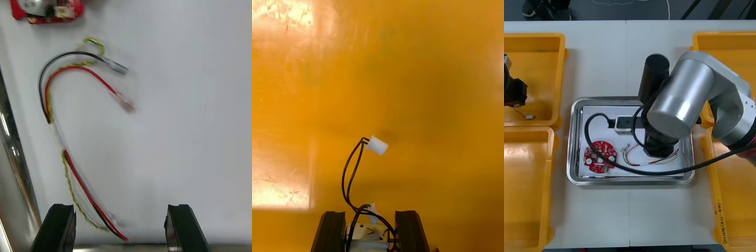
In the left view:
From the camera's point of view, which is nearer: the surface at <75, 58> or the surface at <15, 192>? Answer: The surface at <75, 58>.
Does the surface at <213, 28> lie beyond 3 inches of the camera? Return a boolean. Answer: True
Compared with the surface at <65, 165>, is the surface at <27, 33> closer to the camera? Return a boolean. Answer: True
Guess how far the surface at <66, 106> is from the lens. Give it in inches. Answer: 6.0 inches.
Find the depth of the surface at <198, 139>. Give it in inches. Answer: 6.2 inches.
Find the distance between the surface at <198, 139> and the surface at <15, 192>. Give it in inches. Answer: 5.9 inches.
